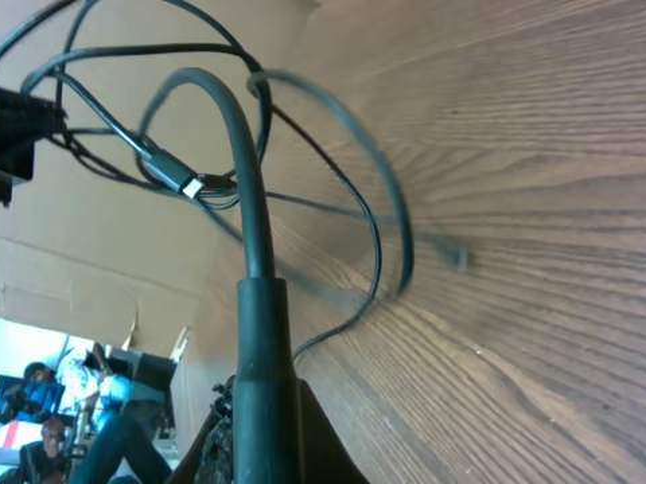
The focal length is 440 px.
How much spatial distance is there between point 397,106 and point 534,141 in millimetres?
179

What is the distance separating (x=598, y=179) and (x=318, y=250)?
29.5 centimetres

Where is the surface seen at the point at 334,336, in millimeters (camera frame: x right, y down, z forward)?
(9, 88, 410)

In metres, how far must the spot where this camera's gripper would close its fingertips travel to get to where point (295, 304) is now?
0.409

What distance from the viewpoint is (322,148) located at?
1.865 ft

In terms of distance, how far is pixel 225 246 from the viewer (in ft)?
2.739

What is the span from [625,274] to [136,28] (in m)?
0.797

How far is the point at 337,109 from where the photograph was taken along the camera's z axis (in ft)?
1.854

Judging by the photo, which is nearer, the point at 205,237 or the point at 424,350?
the point at 424,350

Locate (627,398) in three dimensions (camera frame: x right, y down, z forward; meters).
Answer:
(0.129, 0.067, 0.198)

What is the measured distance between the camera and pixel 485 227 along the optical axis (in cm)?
29.5

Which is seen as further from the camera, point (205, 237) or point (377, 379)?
point (205, 237)

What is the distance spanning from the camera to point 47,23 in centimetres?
67.8

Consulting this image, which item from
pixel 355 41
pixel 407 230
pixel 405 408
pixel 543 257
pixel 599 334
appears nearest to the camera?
pixel 599 334

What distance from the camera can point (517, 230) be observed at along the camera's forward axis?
0.273m

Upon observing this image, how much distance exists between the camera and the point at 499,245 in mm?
281

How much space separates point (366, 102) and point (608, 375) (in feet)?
1.218

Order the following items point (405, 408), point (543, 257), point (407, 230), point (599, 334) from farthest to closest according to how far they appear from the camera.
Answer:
1. point (407, 230)
2. point (405, 408)
3. point (543, 257)
4. point (599, 334)

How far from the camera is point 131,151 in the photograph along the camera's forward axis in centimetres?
76.9

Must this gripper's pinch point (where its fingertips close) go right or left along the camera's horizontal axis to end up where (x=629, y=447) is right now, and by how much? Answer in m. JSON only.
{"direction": "right", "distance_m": 0.135}

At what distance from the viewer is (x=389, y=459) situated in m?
0.302

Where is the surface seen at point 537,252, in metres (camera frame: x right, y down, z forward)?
(0.120, 0.006, 0.257)

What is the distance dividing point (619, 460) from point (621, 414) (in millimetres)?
18

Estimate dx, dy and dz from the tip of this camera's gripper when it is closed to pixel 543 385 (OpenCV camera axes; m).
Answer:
(0.119, 0.038, 0.136)

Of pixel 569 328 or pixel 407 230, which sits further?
pixel 407 230

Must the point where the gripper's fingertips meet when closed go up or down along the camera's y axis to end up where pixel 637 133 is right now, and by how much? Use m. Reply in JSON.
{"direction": "up", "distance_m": 0.088}

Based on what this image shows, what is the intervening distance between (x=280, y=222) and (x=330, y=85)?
20.6cm
